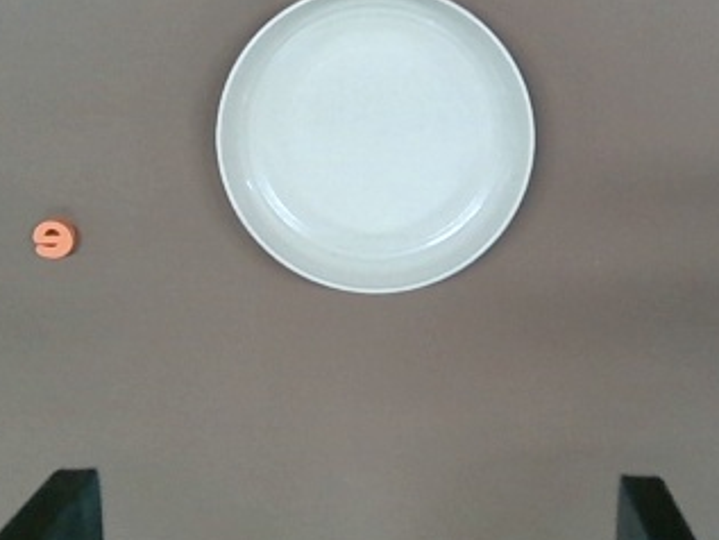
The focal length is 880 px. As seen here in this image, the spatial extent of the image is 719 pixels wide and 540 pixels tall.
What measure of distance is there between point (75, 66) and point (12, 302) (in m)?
0.169

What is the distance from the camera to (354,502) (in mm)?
661

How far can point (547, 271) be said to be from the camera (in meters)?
0.595

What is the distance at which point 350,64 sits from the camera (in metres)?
0.548

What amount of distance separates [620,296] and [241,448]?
0.288 metres

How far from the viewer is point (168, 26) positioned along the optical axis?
54.9 cm

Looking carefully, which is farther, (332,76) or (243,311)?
(243,311)

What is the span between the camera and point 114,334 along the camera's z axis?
62.2cm

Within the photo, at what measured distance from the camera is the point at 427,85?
1.806ft

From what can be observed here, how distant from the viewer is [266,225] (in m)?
0.575

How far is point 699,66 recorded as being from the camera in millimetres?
545

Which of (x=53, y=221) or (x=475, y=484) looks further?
(x=475, y=484)

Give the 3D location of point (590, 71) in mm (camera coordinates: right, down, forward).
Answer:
(149, -128, 549)

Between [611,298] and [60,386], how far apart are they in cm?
38.7

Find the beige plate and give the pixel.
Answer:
(377, 139)

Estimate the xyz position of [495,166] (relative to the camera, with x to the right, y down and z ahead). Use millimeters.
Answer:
(88, -67, 561)

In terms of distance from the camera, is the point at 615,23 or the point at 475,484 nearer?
the point at 615,23

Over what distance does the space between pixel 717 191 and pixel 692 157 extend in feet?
0.099
